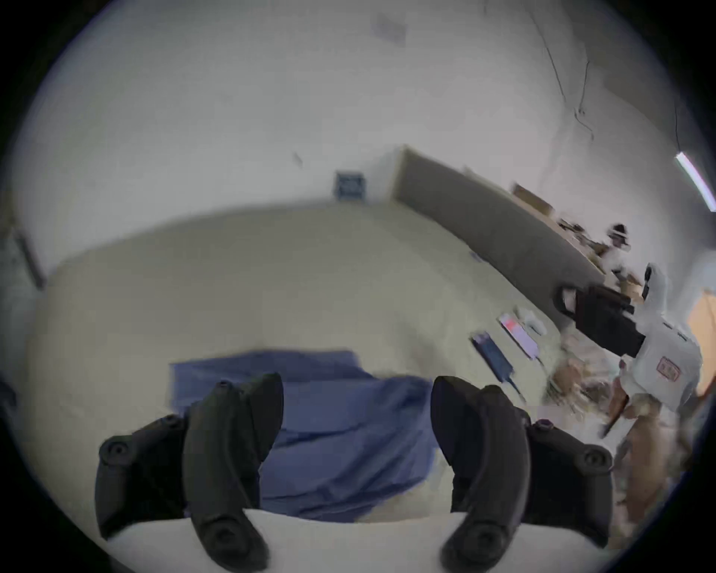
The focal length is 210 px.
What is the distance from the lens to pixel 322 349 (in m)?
0.395

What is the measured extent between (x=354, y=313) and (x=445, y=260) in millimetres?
450

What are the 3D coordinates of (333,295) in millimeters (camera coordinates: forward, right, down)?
(509, -61, 19)

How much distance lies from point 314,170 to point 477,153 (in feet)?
4.849

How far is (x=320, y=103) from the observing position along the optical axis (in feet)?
2.233

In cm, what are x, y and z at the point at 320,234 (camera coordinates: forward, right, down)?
(71.1, -13.3, -18.4)

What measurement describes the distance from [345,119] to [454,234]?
2.483 ft

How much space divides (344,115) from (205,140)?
2.045 feet

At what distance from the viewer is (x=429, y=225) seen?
93.2 centimetres

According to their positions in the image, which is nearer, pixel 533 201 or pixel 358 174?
pixel 358 174

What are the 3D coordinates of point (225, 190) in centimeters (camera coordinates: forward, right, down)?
(72.3, -56.5, -41.0)

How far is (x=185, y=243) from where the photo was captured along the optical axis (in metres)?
0.537

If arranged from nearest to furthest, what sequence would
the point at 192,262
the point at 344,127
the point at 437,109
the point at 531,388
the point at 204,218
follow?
the point at 531,388, the point at 192,262, the point at 204,218, the point at 344,127, the point at 437,109

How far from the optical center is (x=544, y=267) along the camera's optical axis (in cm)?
59.7

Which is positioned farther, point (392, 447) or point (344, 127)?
point (344, 127)

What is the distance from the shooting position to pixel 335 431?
285 millimetres

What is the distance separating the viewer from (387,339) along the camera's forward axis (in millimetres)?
446

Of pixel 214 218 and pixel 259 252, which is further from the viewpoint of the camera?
pixel 214 218

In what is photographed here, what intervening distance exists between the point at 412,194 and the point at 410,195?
2.2cm

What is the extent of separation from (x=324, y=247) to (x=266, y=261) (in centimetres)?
19.2

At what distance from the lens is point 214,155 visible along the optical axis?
0.599 metres

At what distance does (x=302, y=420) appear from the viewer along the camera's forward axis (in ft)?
0.930

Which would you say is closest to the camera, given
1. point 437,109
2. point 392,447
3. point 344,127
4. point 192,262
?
point 392,447
